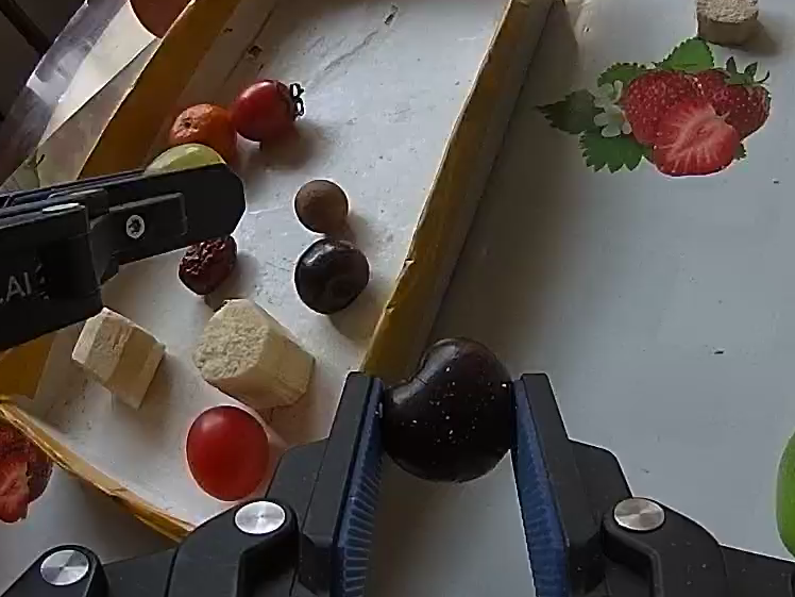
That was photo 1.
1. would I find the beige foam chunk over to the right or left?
left
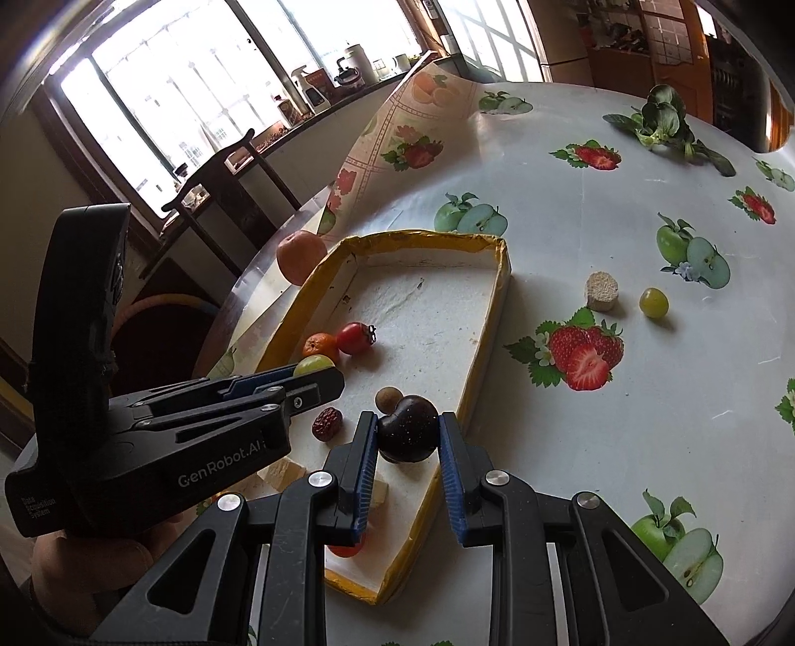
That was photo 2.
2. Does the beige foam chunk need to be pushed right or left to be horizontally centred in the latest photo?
left
